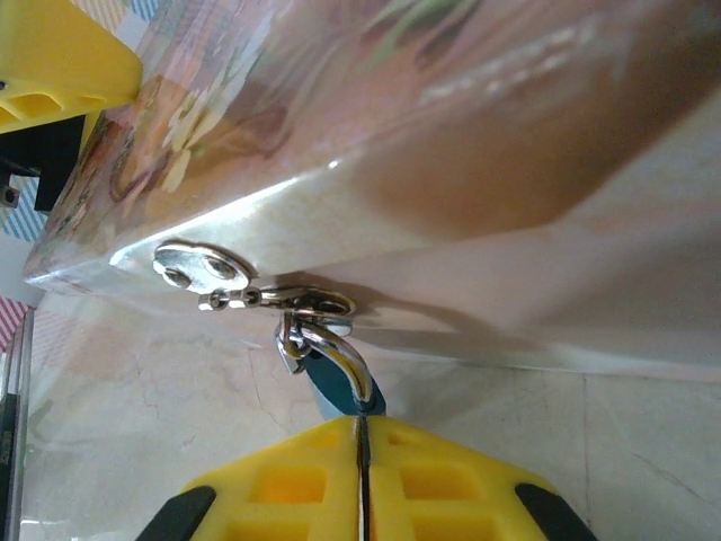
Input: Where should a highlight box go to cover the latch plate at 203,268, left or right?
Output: Left
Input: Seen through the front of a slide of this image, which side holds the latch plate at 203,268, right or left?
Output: Left
